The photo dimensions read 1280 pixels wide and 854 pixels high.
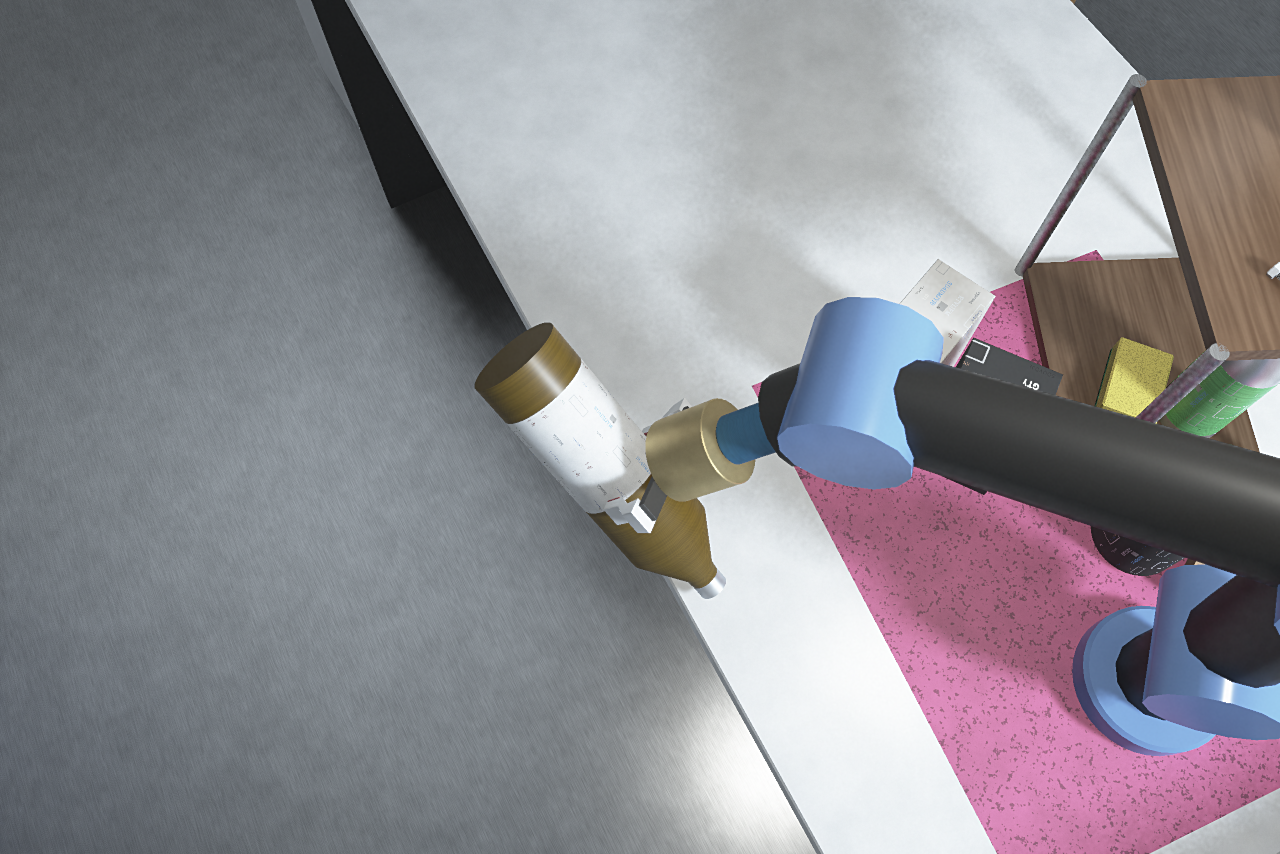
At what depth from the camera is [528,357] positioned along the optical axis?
0.869 m

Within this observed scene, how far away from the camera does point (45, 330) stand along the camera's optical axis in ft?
7.159

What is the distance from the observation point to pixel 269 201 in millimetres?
2312

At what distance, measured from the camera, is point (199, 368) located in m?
2.144

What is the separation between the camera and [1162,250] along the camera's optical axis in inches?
47.01

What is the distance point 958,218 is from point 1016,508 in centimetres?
36.1

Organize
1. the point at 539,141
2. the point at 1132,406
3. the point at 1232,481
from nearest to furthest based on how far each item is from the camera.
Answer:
the point at 1232,481, the point at 1132,406, the point at 539,141

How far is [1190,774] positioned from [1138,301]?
50.1 cm

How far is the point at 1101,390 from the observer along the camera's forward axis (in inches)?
42.99

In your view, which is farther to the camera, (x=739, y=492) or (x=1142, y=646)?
(x=739, y=492)

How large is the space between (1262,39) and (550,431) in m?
2.433

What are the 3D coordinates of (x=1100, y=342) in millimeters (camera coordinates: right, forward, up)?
(503, 1128, 92)

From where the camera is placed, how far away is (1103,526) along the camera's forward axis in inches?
27.60

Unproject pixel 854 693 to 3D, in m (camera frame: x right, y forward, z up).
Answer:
(0.207, 0.994, -0.257)

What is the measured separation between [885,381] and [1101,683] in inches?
16.76

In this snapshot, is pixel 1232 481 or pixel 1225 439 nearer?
pixel 1232 481

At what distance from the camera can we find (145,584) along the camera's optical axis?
1959 millimetres
